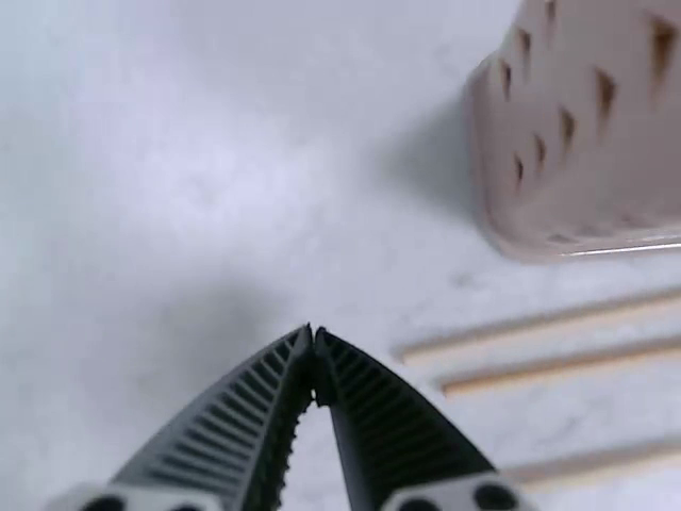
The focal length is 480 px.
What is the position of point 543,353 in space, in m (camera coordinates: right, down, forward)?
(0.066, 0.032, 0.151)

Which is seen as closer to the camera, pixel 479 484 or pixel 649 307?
pixel 479 484

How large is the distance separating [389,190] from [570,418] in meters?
0.09

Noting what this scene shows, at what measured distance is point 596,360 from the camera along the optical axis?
0.15 meters

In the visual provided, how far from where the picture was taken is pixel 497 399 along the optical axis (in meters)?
0.15

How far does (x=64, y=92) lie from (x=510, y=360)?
6.64 inches

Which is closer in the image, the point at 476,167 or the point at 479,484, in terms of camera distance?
the point at 479,484

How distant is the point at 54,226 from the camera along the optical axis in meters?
0.16

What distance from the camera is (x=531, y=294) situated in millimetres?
153

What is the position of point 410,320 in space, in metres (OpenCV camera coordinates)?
(0.025, 0.022, 0.152)

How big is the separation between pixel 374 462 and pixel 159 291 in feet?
0.31

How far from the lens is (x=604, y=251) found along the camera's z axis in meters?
0.15

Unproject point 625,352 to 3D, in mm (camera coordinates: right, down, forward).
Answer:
(92, 32, 152)

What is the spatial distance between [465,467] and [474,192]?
0.09 m

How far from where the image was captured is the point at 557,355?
0.495 feet

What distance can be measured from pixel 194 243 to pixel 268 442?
3.11 inches

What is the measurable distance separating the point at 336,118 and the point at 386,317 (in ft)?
0.21

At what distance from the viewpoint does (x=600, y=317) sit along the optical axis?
15.3 centimetres

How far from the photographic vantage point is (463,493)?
7.8 centimetres

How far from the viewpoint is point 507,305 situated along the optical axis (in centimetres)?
15.2

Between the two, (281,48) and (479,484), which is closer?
(479,484)
